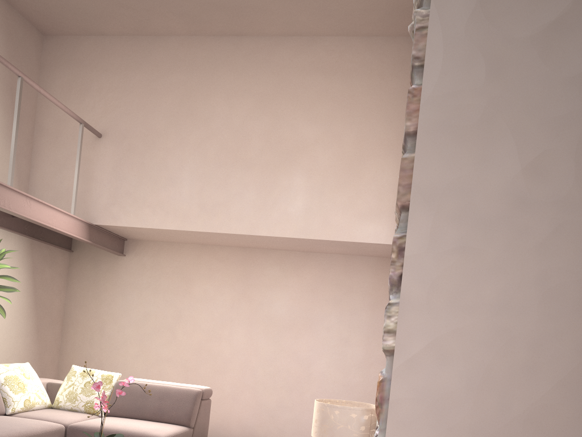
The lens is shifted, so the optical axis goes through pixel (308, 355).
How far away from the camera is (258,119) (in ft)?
17.2

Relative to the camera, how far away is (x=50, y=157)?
562cm

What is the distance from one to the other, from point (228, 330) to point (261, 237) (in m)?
1.23

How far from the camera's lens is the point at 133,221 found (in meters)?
5.46

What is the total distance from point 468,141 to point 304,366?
5343mm

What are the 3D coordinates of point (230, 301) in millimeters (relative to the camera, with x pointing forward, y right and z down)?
(5984, -906, -638)

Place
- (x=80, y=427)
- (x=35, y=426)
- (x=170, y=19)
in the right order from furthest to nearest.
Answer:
(x=170, y=19), (x=80, y=427), (x=35, y=426)

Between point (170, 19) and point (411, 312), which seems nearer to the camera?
point (411, 312)

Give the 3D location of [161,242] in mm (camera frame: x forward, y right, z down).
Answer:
(6131, -1753, -1358)

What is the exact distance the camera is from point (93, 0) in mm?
4953

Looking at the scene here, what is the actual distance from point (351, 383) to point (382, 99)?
291 cm

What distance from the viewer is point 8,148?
532cm

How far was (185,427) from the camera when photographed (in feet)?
14.1

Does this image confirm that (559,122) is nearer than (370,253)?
Yes

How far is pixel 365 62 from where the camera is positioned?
5.07 metres

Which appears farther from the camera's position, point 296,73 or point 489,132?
point 296,73

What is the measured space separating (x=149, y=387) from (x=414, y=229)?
14.0 feet

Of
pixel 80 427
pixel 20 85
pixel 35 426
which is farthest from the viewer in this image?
pixel 20 85

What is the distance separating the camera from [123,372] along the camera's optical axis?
6.19m

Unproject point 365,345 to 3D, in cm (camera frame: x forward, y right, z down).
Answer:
(573, 64, -12)

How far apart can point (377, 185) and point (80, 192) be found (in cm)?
318

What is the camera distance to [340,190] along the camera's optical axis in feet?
16.7

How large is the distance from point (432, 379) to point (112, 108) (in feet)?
20.0
